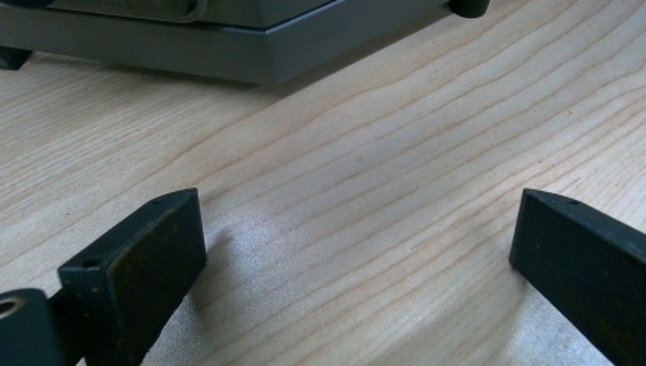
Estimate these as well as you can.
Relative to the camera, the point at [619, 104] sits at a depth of 9 centimetres.
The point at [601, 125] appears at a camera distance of 9 centimetres.
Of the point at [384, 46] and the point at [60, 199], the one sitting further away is the point at [384, 46].
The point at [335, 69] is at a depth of 10 centimetres.
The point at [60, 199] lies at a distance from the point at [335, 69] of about 8 centimetres.
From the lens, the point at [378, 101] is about 9 centimetres away.
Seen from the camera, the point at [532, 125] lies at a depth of 9 centimetres.
